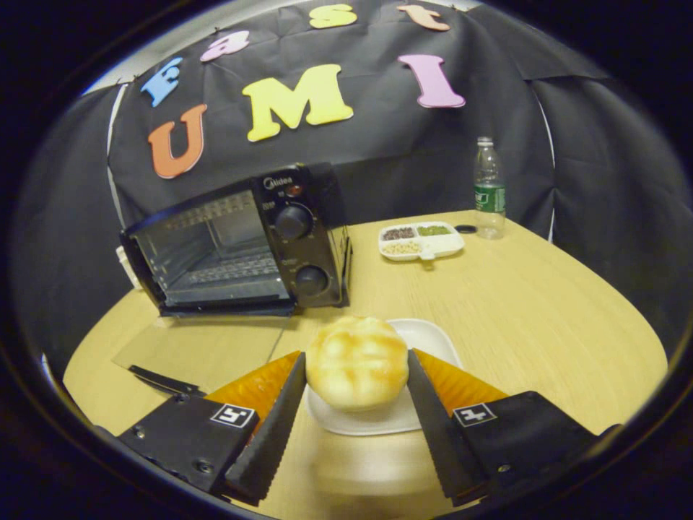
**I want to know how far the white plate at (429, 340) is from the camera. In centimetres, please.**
22.5cm

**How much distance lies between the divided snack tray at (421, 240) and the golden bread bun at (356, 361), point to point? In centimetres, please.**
35.9cm

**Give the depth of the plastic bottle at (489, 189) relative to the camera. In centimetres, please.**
35.9cm

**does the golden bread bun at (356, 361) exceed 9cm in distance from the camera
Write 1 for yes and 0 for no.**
1

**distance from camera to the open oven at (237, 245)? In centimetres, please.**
47.8cm

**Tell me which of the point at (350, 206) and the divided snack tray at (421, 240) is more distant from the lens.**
the point at (350, 206)

